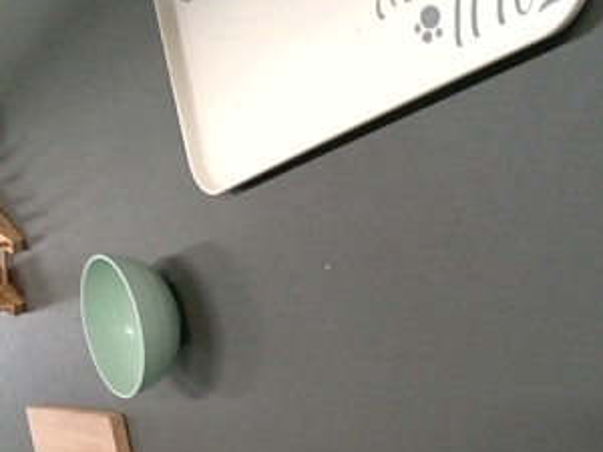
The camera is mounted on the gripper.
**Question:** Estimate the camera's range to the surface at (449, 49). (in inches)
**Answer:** Roughly 16.8 inches.

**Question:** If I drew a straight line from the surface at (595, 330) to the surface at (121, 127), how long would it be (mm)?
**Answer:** It comes to 523 millimetres.

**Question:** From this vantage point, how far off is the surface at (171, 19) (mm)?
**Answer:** About 654 millimetres from the camera.

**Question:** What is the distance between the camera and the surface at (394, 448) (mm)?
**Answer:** I'd estimate 500 millimetres.

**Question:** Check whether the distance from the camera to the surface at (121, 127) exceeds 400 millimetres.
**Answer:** Yes.

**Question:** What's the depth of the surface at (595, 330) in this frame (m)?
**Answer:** Approximately 0.373 metres.

